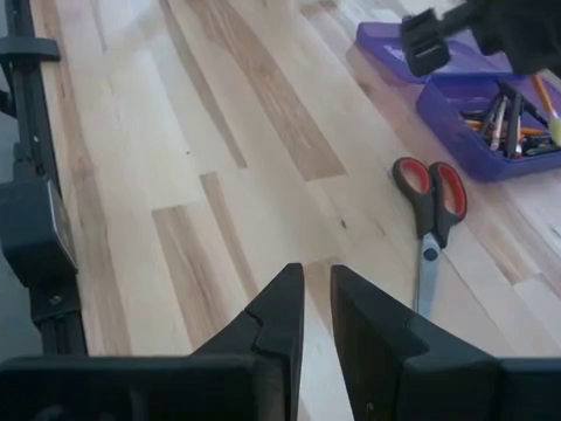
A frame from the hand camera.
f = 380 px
Tell me the distance from the camera to point (364, 358). Give it in cm. 7.6
Point (241, 317) and point (343, 103): which is further from the camera? point (343, 103)
How far is point (364, 358) located from point (331, 130)? Give it in cm. 33.0
What's the length of the vector from point (163, 75) to point (549, 207)? Give it in cm. 42.4
Please report the distance between the lens and point (163, 75). Give it in cm. 37.3
